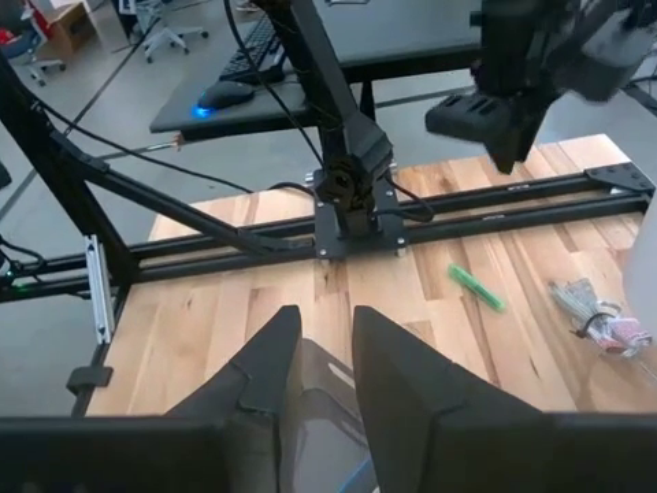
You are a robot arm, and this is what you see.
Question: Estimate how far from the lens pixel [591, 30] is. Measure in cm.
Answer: Around 32.5 centimetres.

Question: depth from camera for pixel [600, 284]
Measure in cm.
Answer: 54.6 centimetres or so.

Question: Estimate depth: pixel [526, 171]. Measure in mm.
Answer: Looks like 708 millimetres.

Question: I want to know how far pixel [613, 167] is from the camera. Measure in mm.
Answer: Its depth is about 658 millimetres.

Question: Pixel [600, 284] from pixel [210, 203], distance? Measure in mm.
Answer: That's roughly 595 millimetres.

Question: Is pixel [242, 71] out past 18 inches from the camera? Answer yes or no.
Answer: Yes

